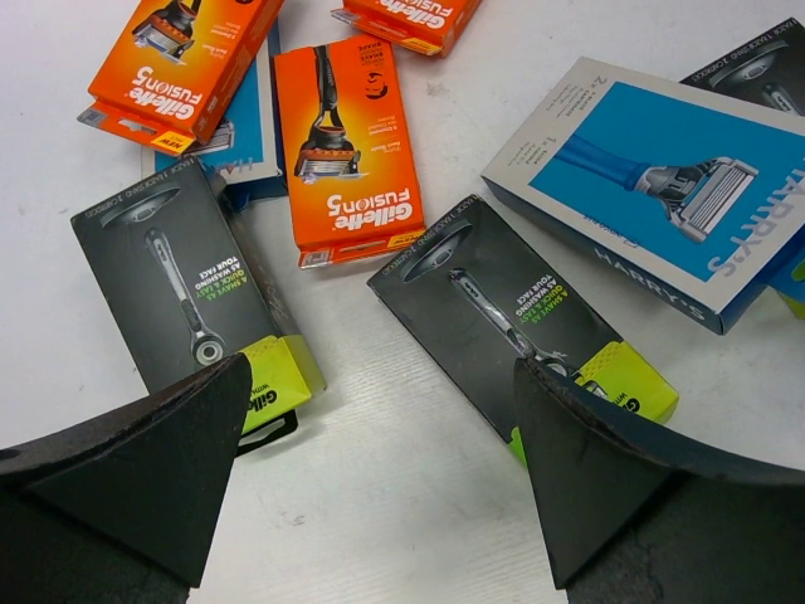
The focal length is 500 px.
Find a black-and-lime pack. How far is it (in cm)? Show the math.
Pixel: (471, 290)
Opposite edges: (466, 395), (579, 295)
Size in pixels = √((579 - 466)² + (395 - 295)²) = 151 px
Real size ≈ 9.5 cm
Distance = focal length · real size / size in pixels = 500 · 9.5 / 151 = 31.5 cm
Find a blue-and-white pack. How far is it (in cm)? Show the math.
Pixel: (674, 179)
Opposite edges: (622, 270), (728, 98)
Size in pixels = √((728 - 622)² + (270 - 98)²) = 202 px
Real size ≈ 11.8 cm
Distance = focal length · real size / size in pixels = 500 · 11.8 / 202 = 29.2 cm
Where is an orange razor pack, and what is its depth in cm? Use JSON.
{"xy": [425, 25], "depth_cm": 39.6}
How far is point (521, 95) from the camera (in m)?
0.41
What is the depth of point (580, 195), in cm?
31.4
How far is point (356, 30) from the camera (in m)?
0.44
